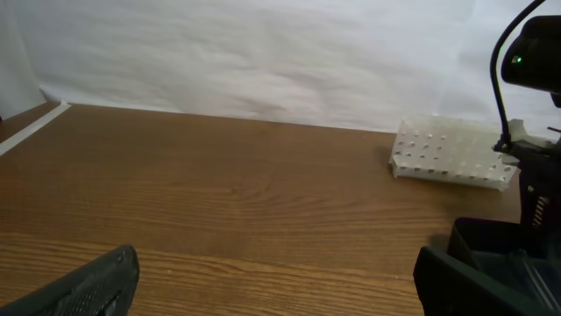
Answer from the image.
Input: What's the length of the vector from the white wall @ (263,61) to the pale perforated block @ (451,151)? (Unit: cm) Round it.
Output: approximately 37 cm
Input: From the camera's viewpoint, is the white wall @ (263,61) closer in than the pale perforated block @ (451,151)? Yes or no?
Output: no
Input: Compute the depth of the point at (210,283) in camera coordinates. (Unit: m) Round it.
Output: approximately 0.28 m
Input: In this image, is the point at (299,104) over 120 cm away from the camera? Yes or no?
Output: no
